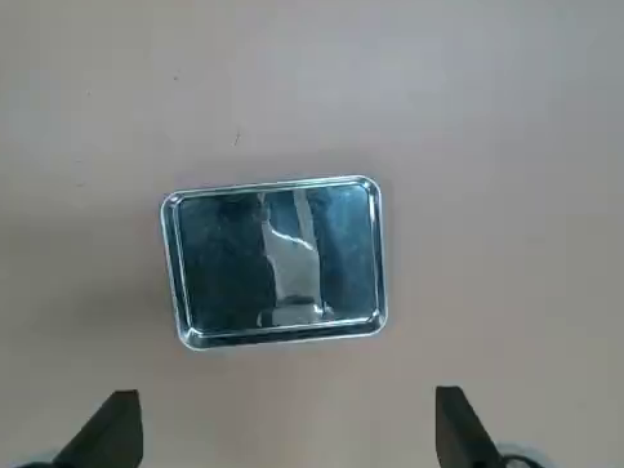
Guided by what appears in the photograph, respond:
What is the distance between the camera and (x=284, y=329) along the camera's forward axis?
0.646 metres

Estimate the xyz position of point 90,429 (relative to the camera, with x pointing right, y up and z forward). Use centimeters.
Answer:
(-5.9, -5.2, 13.5)

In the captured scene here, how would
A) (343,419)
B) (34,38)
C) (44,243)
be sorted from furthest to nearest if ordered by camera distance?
1. (343,419)
2. (44,243)
3. (34,38)

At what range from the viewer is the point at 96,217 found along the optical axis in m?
0.616

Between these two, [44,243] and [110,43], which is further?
[44,243]

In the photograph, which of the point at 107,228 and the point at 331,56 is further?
the point at 107,228

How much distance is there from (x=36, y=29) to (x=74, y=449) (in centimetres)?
59.9

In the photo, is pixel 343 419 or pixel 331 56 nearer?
pixel 331 56

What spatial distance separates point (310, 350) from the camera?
25.89 inches

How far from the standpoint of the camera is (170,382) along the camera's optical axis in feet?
2.179

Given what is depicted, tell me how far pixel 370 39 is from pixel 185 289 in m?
0.379

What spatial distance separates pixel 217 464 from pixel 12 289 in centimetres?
35.4

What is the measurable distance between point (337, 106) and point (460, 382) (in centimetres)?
39.8

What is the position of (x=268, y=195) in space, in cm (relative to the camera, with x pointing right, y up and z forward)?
(-5.2, 4.7, 60.9)

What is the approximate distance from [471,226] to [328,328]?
22.3cm

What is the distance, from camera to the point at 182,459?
689mm

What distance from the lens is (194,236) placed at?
2.027ft

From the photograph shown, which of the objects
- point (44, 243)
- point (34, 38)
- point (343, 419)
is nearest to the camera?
point (34, 38)

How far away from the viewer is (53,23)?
22.29 inches

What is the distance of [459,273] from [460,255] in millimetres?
24

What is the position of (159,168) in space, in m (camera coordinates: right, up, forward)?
(-0.185, 0.080, 0.604)

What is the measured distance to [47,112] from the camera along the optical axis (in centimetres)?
58.7

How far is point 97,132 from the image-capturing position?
594 mm
